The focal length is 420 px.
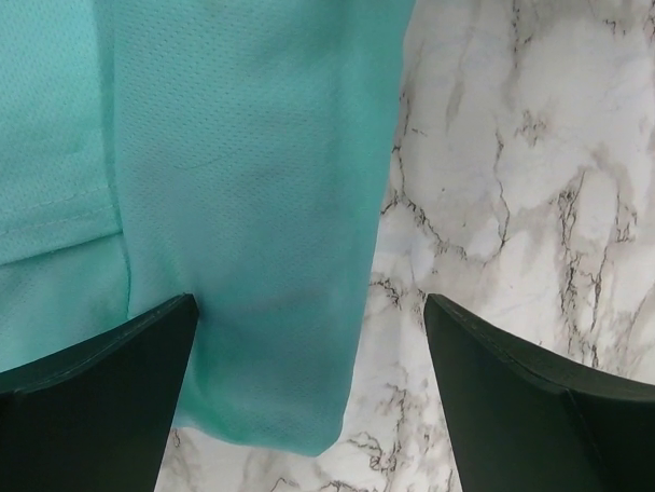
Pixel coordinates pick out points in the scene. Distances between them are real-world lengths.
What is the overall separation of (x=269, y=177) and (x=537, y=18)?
0.135 m

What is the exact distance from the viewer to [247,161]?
0.120 m

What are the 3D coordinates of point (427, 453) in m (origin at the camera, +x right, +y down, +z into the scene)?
(0.051, 0.107, 0.216)

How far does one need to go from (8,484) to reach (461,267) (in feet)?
0.562

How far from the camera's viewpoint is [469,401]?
103 mm

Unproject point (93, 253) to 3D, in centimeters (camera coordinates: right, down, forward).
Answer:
(-7.8, 0.2, 13.8)

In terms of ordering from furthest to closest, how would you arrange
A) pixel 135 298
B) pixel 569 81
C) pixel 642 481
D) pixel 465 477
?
pixel 569 81 > pixel 135 298 > pixel 465 477 > pixel 642 481

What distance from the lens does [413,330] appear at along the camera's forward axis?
19.3 centimetres

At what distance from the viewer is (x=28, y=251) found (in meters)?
0.131

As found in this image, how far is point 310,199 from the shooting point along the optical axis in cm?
12.6

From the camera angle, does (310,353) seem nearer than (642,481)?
No

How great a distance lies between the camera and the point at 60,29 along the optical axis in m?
0.116

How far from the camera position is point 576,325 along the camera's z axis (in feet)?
0.745

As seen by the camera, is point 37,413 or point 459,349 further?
point 459,349

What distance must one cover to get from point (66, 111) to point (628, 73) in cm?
23.0

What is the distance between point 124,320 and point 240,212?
61mm

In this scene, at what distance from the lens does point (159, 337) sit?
0.118 meters

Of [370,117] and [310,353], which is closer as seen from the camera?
[370,117]

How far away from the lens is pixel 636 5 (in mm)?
186

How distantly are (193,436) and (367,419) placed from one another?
0.259ft

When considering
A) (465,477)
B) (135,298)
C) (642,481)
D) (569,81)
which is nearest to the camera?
(642,481)

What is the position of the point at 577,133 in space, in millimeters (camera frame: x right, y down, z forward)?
(115, -52, 194)

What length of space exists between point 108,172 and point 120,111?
2.1 cm
